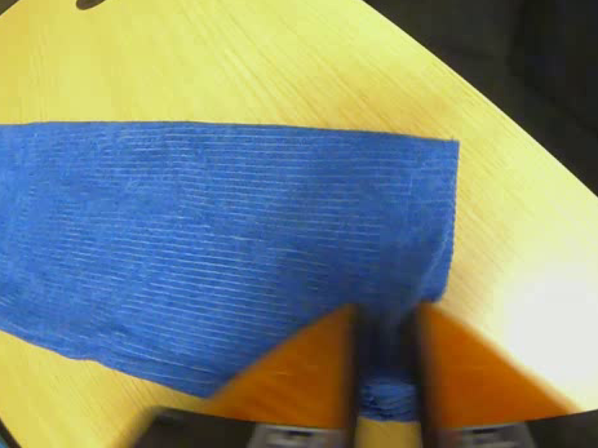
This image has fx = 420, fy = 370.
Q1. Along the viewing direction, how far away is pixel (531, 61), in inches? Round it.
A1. 20in

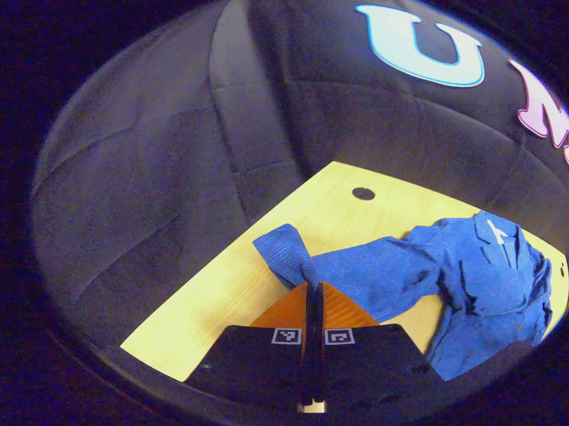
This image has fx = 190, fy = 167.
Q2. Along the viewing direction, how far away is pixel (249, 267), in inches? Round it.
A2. 11in

